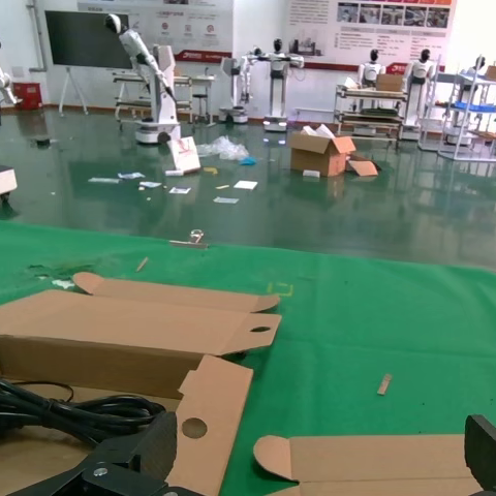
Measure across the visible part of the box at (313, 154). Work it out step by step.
Physical span ≈ 55.2 cm
Opposite edges: (291, 152), (345, 157)
Span in the image = √((345 − 291)² + (157 − 152)²) = 54 px
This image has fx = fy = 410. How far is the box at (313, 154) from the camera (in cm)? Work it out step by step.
Depth = focal length × physical span ÷ span in the image = 410 × 55.2 ÷ 54 = 419.1 cm
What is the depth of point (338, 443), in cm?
36.8
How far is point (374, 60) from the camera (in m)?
5.434
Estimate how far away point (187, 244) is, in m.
0.761
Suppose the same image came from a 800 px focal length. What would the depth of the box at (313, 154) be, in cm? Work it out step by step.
Depth = focal length × physical span ÷ span in the image = 800 × 55.2 ÷ 54 = 817.8 cm
